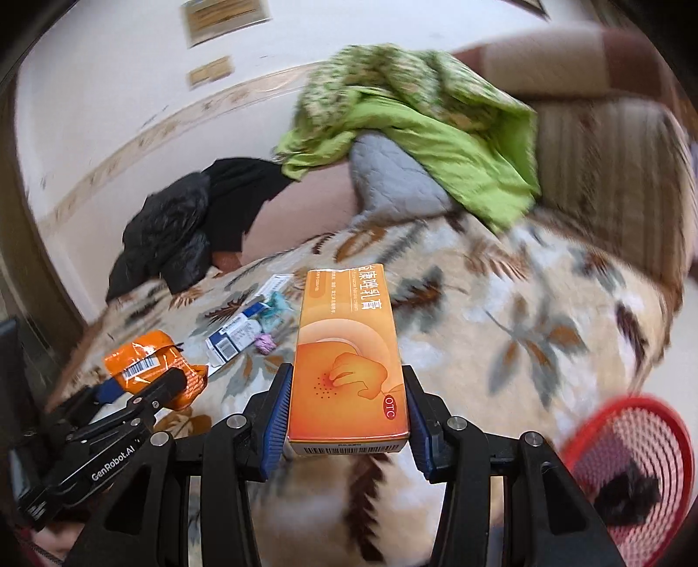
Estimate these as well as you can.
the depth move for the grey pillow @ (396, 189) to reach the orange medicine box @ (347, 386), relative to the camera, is closer
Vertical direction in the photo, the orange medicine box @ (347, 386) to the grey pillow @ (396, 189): up.
